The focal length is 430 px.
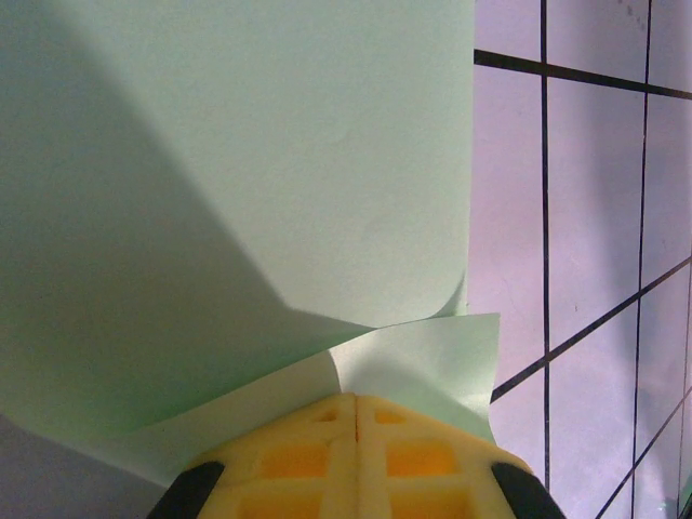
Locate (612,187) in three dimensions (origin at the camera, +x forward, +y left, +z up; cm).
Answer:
(18.2, -11.5, 3.2)

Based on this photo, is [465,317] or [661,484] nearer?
[465,317]

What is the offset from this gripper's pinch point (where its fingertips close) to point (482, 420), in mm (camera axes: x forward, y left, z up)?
(27, -38, -11)

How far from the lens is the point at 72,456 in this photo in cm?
6.2

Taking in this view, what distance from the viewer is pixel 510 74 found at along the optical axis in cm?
12.5

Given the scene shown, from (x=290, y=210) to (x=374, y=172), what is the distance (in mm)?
24

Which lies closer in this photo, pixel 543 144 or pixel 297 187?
pixel 297 187

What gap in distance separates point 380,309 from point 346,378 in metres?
0.018

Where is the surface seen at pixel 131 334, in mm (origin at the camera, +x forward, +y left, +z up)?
(65, 33, -11)

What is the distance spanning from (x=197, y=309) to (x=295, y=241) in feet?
0.073

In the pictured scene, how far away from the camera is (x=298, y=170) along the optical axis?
0.082m

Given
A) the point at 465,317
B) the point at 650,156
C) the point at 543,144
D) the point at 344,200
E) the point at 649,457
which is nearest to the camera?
the point at 344,200

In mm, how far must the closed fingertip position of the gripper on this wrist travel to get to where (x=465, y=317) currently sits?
43

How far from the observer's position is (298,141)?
81 mm

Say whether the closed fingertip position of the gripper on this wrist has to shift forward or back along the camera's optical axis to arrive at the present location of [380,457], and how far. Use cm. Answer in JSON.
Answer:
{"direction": "back", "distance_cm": 2.7}

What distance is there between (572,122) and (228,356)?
0.477 ft

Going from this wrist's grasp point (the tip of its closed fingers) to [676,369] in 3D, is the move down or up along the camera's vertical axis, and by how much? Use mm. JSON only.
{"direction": "down", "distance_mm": 36}

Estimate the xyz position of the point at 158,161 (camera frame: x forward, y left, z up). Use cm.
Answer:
(6.6, 2.9, 1.6)

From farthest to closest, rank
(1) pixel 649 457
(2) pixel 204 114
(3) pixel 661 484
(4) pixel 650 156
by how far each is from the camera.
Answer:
(3) pixel 661 484 → (1) pixel 649 457 → (4) pixel 650 156 → (2) pixel 204 114

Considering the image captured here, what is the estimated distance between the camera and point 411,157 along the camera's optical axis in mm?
102

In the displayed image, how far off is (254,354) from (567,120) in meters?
0.137

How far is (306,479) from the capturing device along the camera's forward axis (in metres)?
0.061

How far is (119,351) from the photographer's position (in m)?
0.064

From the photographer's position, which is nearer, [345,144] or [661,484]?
[345,144]

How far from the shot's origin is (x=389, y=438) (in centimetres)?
7.2

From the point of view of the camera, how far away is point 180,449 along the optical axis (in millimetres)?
70

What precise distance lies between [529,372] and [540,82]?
0.097 m
